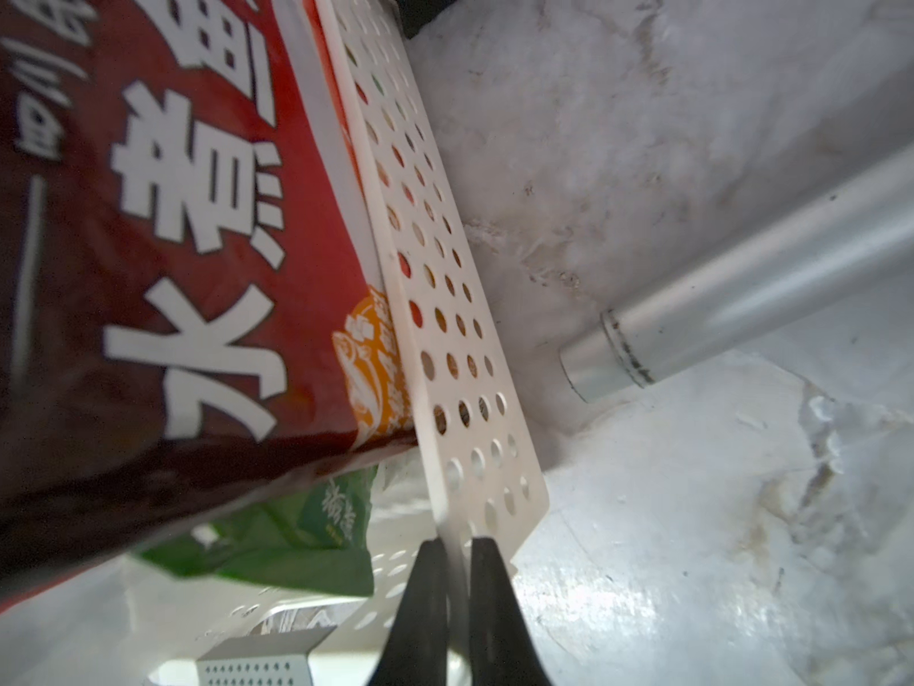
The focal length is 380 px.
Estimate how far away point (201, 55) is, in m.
0.086
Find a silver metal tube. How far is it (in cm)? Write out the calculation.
Pixel: (877, 227)
Edge pixels: (783, 216), (830, 302)
Apparent size = sqrt((830 - 783)**2 + (302 - 216)**2) = 98 px
True size ~ 2.8 cm
Distance = focal length * true size / apparent size = 380 * 2.8 / 98 = 10.9 cm
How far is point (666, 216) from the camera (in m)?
0.154
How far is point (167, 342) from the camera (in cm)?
6.0
